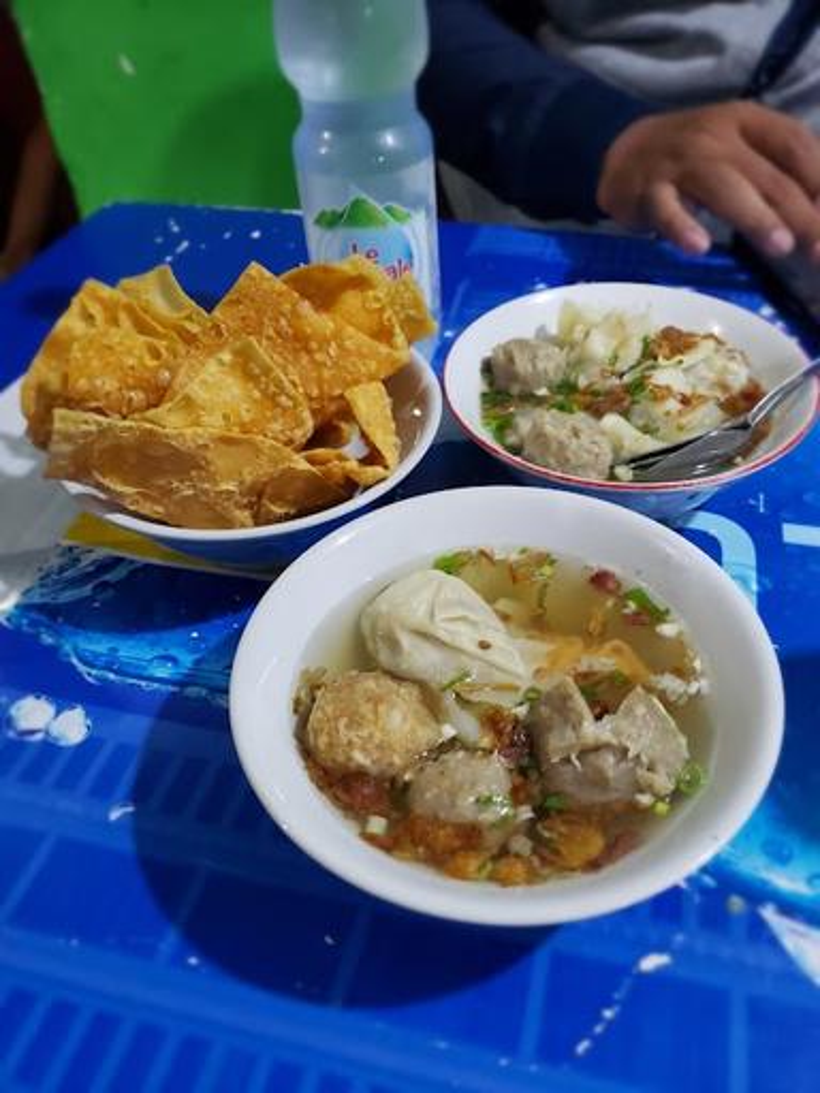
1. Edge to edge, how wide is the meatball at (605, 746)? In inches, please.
About 2 inches
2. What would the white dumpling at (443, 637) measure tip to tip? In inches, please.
About 2 inches
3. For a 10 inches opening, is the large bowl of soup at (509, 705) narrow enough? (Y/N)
Y
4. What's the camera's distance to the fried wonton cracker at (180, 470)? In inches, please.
About 19 inches
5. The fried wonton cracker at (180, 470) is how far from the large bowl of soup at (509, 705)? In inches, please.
About 5 inches
